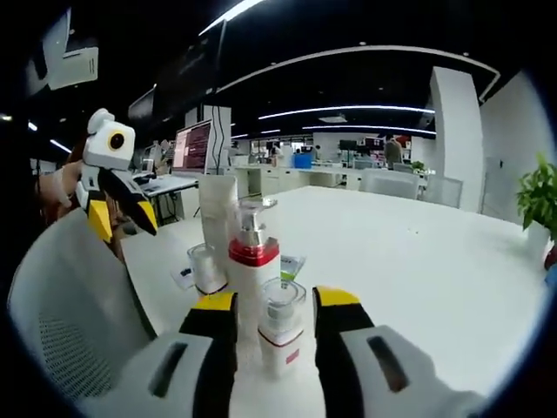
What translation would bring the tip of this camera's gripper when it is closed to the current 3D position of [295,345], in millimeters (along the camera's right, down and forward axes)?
(3, 46, -20)

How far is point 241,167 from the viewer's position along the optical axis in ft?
11.460

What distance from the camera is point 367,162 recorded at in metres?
3.041

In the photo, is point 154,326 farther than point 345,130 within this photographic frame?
No

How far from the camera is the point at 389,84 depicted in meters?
2.499

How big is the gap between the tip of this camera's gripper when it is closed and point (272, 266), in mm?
27

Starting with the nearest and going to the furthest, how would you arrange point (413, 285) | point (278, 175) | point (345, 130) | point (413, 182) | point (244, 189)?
point (413, 285) < point (413, 182) < point (278, 175) < point (244, 189) < point (345, 130)

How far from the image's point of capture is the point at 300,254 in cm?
37.9

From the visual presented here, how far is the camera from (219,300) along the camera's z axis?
0.088 meters

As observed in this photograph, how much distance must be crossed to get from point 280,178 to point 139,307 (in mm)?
2847

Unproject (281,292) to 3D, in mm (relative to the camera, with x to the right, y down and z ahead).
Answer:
(3, 52, 105)

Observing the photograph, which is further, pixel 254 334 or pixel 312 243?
pixel 312 243

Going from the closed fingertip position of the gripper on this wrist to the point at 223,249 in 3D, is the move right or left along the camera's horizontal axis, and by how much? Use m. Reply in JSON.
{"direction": "left", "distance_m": 0.062}

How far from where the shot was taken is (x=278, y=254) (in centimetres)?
16.0

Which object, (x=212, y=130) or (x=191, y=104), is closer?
(x=191, y=104)

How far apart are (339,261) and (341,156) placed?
5.203 metres

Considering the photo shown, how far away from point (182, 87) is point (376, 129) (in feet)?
17.458

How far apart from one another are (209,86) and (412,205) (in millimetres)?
994

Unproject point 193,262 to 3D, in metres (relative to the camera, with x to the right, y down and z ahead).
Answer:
(-0.075, 0.049, 0.150)

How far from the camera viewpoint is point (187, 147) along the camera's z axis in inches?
28.85

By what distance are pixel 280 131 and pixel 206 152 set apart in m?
4.975

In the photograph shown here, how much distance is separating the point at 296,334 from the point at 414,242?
0.451 m

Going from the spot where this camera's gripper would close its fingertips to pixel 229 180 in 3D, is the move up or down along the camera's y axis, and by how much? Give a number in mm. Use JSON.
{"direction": "up", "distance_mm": 80}

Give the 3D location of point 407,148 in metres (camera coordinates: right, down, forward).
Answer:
(3.517, -1.612, 3.806)

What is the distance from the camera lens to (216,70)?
43.0 cm

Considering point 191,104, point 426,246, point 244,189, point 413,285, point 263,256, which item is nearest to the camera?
point 263,256

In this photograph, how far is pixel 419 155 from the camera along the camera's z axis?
142.97 inches
